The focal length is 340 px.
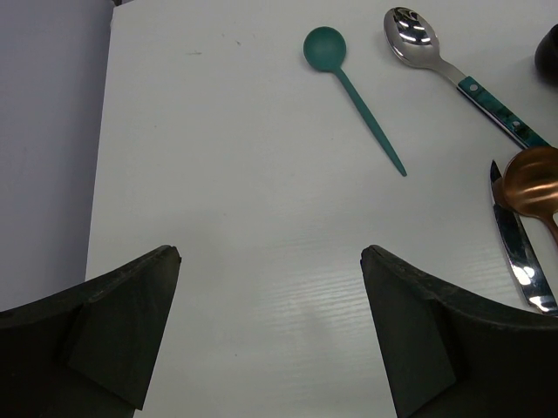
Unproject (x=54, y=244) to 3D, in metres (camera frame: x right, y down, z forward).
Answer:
(-0.232, 0.031, 0.346)

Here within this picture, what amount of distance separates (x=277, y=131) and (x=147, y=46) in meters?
0.233

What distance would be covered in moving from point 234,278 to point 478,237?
7.75 inches

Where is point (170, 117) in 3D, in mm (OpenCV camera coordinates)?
(-124, -107, 378)

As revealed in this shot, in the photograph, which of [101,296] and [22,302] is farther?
[22,302]

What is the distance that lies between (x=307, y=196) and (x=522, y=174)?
0.162 metres

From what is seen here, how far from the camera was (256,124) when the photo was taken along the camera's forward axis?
343mm

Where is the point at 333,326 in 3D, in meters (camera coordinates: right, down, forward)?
(0.040, 0.087, 0.262)

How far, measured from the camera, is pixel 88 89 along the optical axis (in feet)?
1.411

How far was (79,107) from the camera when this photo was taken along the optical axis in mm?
414

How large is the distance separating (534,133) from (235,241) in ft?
0.840

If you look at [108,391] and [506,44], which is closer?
[108,391]

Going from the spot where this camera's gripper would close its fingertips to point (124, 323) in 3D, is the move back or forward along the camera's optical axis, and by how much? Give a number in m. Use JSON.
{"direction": "back", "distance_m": 0.047}

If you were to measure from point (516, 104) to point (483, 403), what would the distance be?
0.291m

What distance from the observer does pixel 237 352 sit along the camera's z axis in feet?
0.907

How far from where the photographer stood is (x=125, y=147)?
0.383 meters

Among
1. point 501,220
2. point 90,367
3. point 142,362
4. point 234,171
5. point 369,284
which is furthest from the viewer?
point 234,171

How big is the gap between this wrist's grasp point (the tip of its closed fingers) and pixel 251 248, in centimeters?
15.5

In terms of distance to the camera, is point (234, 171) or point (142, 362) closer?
point (142, 362)

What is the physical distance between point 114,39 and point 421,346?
1.714 ft

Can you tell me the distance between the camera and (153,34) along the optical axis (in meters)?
0.433

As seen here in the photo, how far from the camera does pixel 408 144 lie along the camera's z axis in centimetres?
29.2

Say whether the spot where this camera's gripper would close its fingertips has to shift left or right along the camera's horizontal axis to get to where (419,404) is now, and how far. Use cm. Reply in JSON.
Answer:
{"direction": "right", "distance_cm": 4.3}

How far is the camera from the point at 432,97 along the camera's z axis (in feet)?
0.984

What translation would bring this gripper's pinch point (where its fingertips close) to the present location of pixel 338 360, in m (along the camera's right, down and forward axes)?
(0.049, 0.094, 0.104)

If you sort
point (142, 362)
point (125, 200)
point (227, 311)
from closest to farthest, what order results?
point (142, 362)
point (227, 311)
point (125, 200)

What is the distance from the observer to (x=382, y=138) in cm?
29.9
